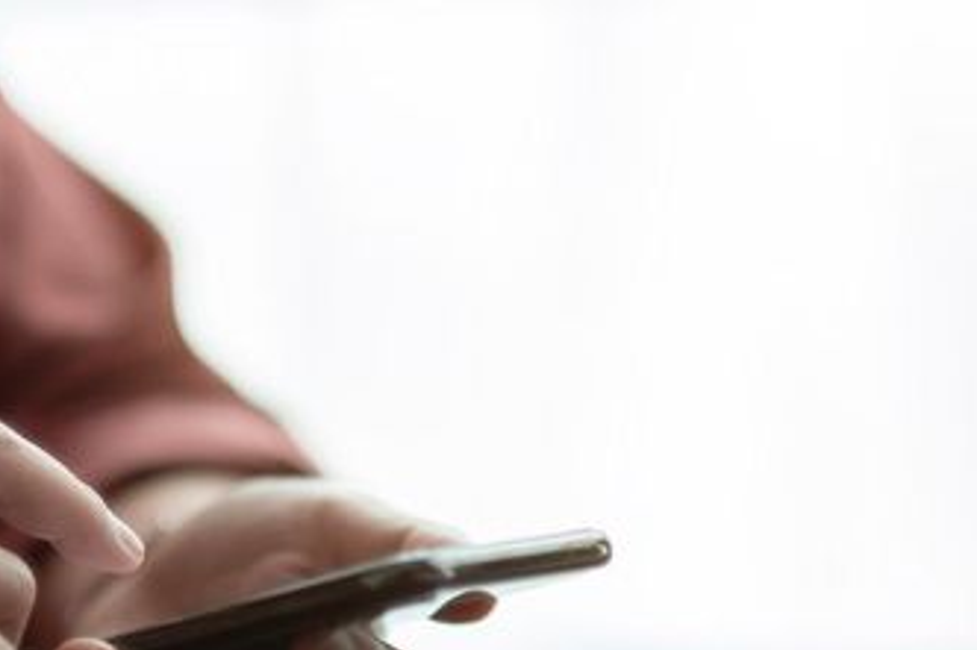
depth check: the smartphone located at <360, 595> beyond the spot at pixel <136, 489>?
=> No
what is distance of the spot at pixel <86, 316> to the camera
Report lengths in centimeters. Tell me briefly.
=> Measured from the camera, the spot at pixel <86, 316> is 146.0cm away.
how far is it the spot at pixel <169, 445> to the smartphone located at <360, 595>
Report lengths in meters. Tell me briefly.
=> The estimated distance from the smartphone located at <360, 595> to the spot at pixel <169, 445> is 0.402m.
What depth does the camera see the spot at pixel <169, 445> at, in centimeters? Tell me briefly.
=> The spot at pixel <169, 445> sits 136.1cm from the camera.
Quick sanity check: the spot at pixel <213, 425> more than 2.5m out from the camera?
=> No
